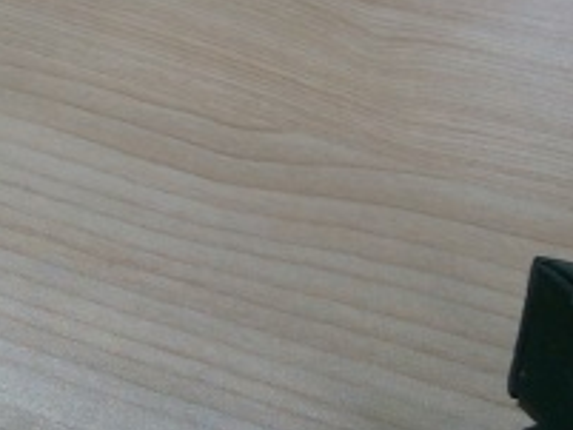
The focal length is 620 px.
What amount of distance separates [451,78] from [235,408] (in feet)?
0.383

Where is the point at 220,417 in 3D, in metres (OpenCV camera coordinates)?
(-0.013, 0.039, 0.117)

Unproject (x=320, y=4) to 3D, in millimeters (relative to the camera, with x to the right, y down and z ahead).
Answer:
(10, -65, 198)

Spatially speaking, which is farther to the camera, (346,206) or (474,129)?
(474,129)

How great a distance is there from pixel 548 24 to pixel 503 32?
1.7 centimetres

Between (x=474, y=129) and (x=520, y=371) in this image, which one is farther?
(x=474, y=129)

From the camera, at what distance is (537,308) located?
0.094m

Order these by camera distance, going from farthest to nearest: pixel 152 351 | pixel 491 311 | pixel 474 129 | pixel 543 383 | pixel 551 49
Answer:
pixel 551 49 > pixel 474 129 > pixel 491 311 > pixel 152 351 > pixel 543 383

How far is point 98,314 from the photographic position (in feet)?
0.406

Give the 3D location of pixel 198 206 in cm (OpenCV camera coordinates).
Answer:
(-2.1, -0.2, 14.5)

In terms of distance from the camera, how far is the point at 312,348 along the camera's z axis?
0.129m

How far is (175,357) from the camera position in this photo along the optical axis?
12.2cm

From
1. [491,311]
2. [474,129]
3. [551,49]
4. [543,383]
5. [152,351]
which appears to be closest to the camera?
[543,383]

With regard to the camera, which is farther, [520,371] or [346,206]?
[346,206]

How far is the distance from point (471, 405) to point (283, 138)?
0.251 ft

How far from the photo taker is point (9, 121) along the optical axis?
0.491 feet

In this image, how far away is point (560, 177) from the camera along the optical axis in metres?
0.171

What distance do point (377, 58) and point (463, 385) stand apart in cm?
9.8

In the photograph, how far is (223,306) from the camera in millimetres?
131

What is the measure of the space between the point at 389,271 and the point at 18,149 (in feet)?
0.304

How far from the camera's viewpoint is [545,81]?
19.3 cm

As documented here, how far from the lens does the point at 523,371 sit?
9.8 centimetres

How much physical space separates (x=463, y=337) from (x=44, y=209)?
96mm
